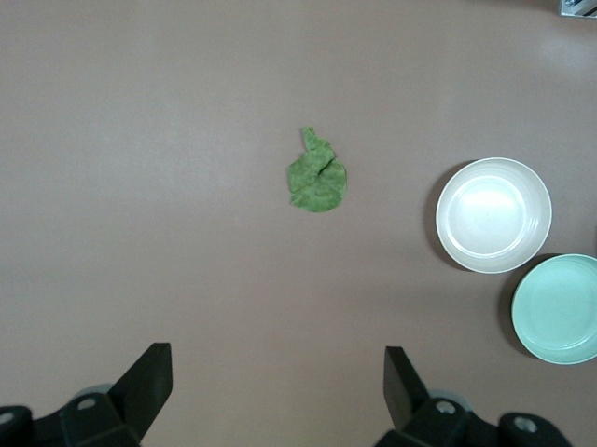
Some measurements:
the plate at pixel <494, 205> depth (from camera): 62.7 centimeters
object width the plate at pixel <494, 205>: 19.6 centimeters
